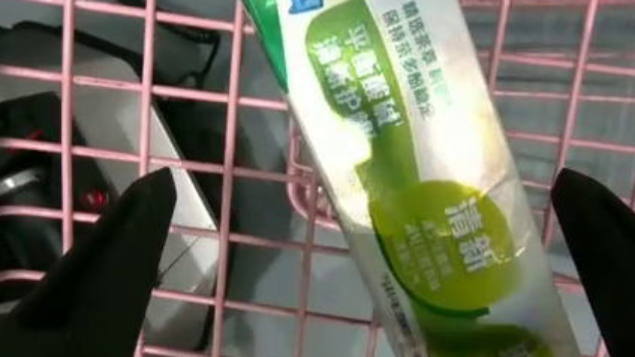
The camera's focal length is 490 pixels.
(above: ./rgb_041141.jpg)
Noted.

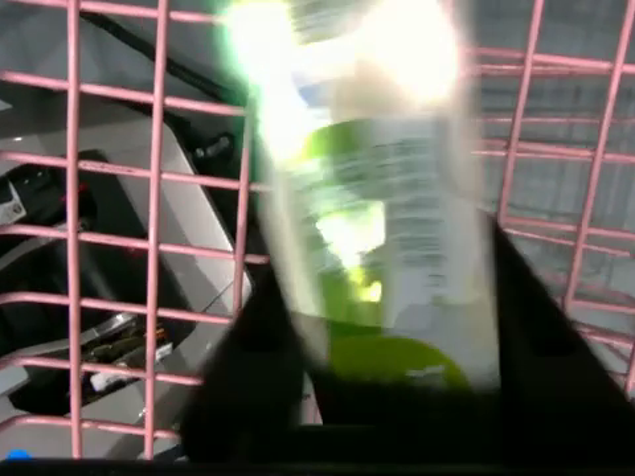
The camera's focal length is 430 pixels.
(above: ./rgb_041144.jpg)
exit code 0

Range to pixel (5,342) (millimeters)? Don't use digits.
Six hundred fifteen millimetres.
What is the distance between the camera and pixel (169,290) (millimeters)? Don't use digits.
Five hundred eighty-two millimetres.
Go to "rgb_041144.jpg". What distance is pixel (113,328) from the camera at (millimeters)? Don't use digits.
Six hundred thirty-four millimetres.
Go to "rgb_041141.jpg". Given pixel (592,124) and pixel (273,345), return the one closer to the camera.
Pixel (592,124).
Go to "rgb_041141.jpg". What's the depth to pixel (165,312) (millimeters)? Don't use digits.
Five hundred ninety-three millimetres.
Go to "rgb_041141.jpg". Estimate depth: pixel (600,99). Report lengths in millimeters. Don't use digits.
Six hundred ninety-one millimetres.
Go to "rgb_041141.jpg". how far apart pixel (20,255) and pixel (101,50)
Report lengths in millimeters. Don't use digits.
Three hundred six millimetres.
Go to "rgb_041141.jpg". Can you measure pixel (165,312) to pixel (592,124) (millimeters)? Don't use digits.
Six hundred forty-one millimetres.
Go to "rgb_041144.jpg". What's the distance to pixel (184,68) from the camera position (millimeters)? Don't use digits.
Seven hundred fifteen millimetres.
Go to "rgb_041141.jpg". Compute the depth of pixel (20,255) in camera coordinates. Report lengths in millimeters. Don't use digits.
Six hundred fifty-eight millimetres.
